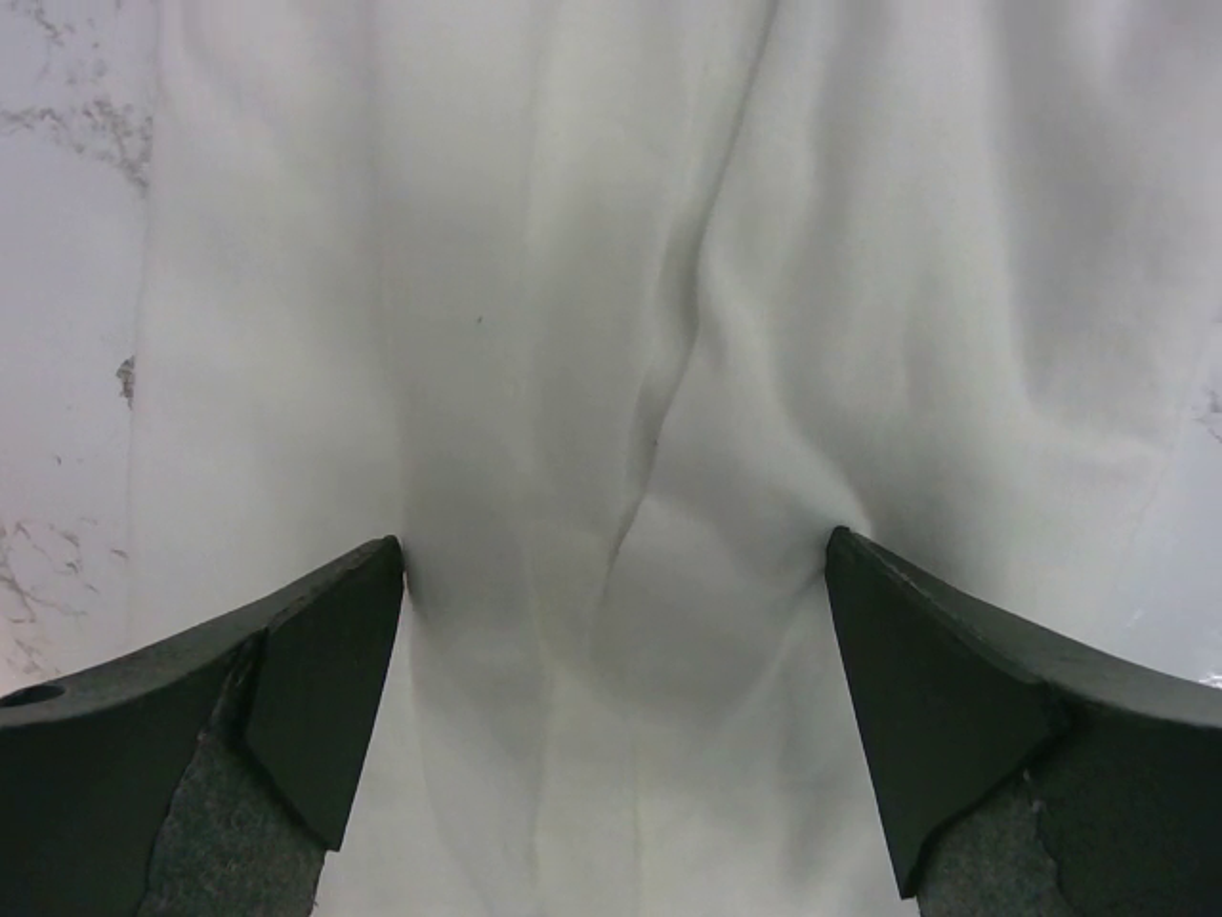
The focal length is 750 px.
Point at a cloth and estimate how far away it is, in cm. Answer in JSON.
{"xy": [604, 300], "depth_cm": 14.7}
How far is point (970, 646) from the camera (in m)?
0.090
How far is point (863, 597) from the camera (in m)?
0.129
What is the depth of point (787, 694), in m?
0.164
